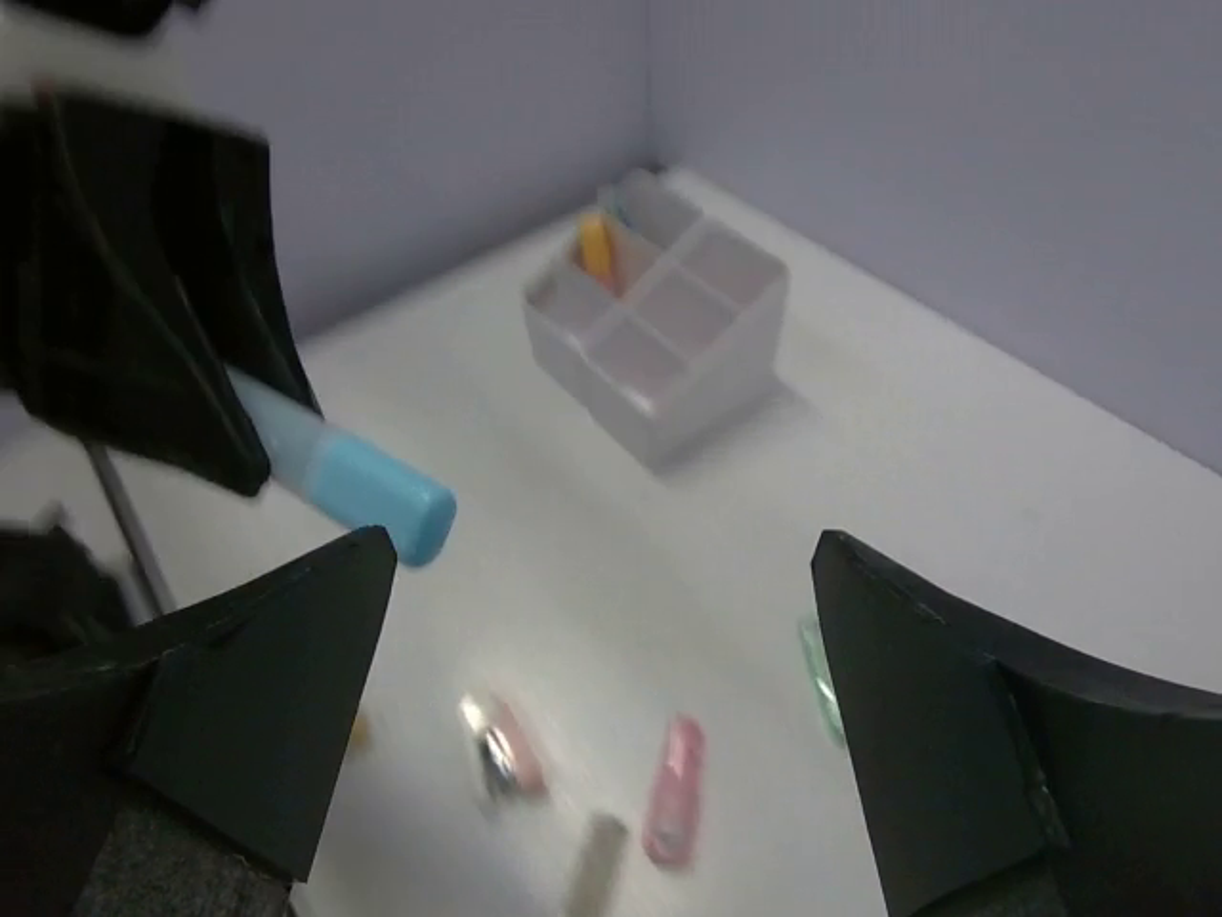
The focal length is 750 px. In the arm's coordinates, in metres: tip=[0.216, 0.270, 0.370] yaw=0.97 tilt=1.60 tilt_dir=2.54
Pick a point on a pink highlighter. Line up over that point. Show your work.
Pink highlighter: pixel (673, 820)
Going straight down, the gripper lands at: (669, 914)
Error right in the picture ≈ 0.004 m
Error up in the picture ≈ 0.046 m
Picture right, in the arm's axes = (cos(yaw), sin(yaw)) = (cos(0.97), sin(0.97)) = (0.565, 0.825)
Picture up, in the arm's axes = (-sin(yaw), cos(yaw)) = (-0.825, 0.565)
Move = error right × picture right + error up × picture up = 0.004 × (0.565, 0.825) + 0.046 × (-0.825, 0.565) = (-0.036, 0.029) m
New position = tip + move = (0.216, 0.270) + (-0.036, 0.029) = (0.180, 0.299) m
Length of the move = √((-0.036)² + 0.029²) = 0.046 m
Lined up before moving (within 0.02 m)? 0.046 ≥ 0.02, so no
